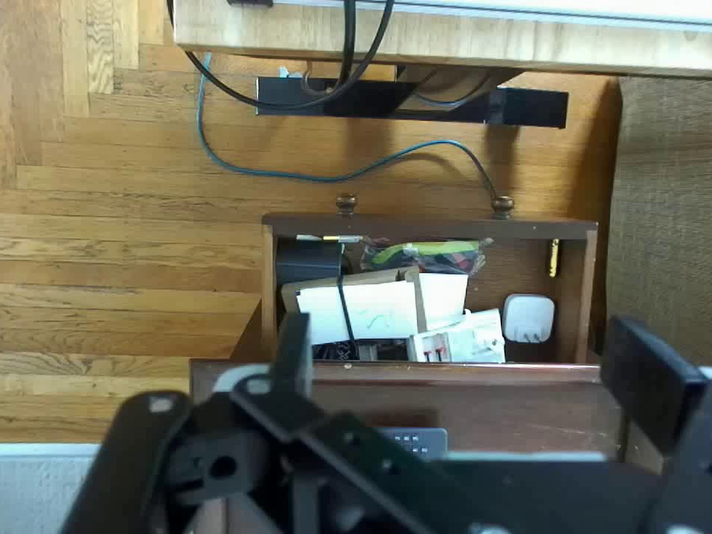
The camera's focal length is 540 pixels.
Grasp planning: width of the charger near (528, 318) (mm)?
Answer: That'd be about 66 millimetres.
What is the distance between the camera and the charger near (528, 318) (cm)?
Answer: Maybe 67.6 centimetres.
